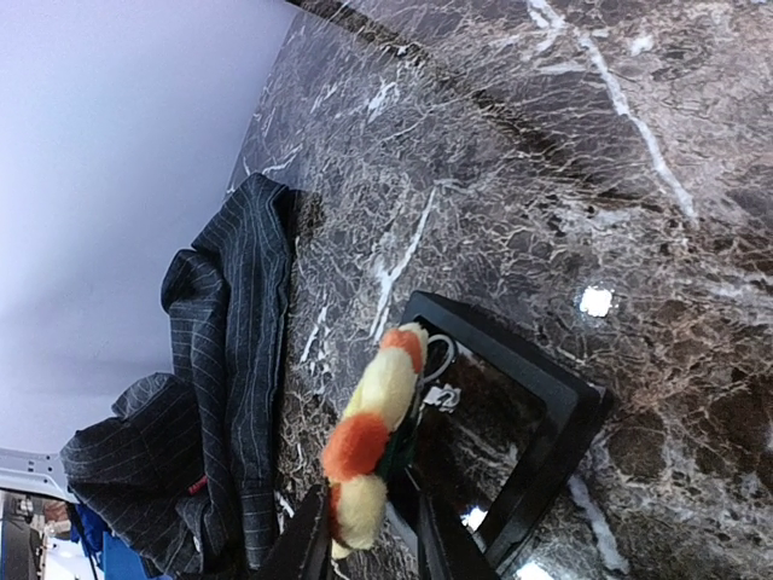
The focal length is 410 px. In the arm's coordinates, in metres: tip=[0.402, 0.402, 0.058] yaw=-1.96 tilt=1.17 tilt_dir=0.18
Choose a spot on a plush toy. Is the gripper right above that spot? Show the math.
Plush toy: at (376, 423)
Going straight down, the gripper lands at: (480, 491)
Error right in the picture ≈ 0.017 m (measured in the arm's xy plane; from this camera angle, the point appears left of the landing spot)
Error up in the picture ≈ 0.018 m
Picture right, in the arm's axes = (cos(yaw), sin(yaw)) = (cos(-1.96), sin(-1.96)) = (-0.379, -0.925)
Picture up, in the arm's axes = (-sin(yaw), cos(yaw)) = (0.925, -0.379)
Move = error right × picture right + error up × picture up = 0.017 × (-0.379, -0.925) + 0.018 × (0.925, -0.379) = (0.010, -0.023) m
Goal = tip + move = (0.402, 0.402) + (0.010, -0.023) = (0.412, 0.379) m
Distance to move = √(0.010² + (-0.023)²) = 0.025 m
Lined up (within 0.02 m)? 0.025 ≥ 0.02, so no
